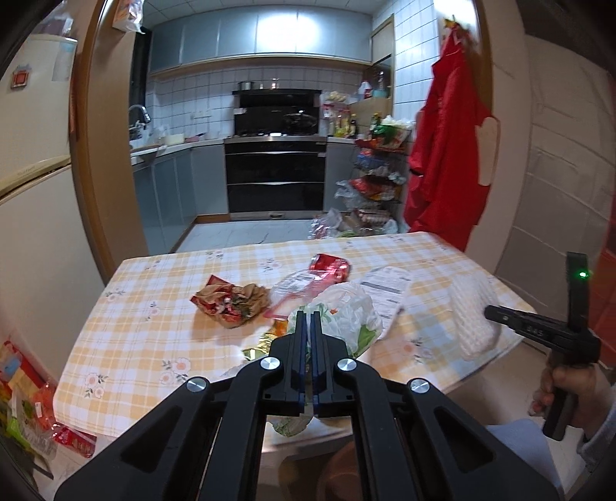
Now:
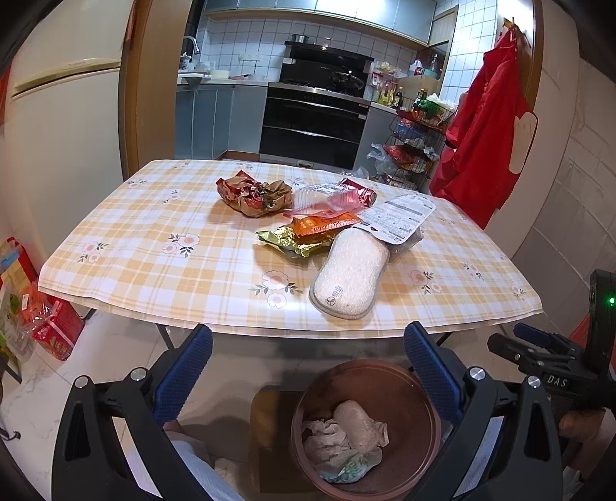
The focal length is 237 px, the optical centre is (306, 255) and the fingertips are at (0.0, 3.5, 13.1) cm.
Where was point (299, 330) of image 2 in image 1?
[303, 439]
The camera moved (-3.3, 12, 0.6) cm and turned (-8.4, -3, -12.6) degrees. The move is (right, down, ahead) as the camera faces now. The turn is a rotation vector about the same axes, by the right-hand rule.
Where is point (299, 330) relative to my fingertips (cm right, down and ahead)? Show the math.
Match in image 1: (303, 439)
Lens distortion: too large to triangulate
Estimated depth ≈ 29.1 cm
Right of the camera ≈ -0.9 cm
Down from the camera ≈ 9.4 cm
From the fingertips = (right, down, depth) - fingertips = (-0.9, 9.4, 29.1) - (0.0, 3.5, 13.1) = (-0.9, 5.9, 16.0) cm
Would the fingertips close on that exact spot? no
